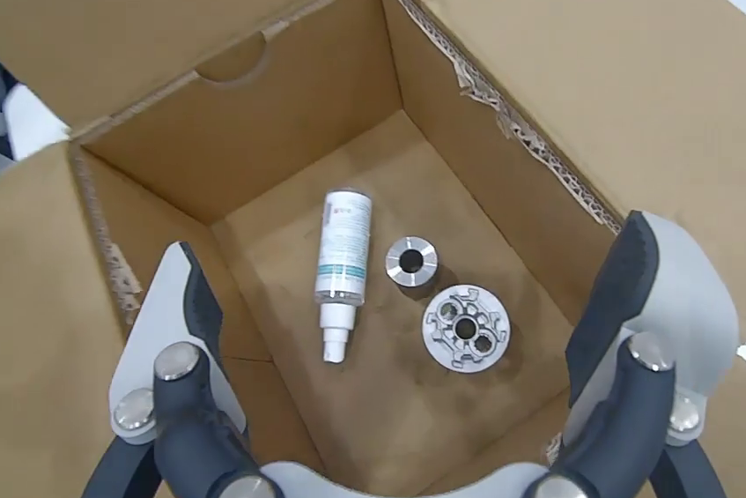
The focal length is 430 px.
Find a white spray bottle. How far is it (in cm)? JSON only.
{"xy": [341, 250], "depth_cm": 32.4}
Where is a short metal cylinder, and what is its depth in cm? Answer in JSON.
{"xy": [411, 262], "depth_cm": 31.8}
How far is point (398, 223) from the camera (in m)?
0.369
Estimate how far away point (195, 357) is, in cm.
8.1
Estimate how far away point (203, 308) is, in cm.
9.6
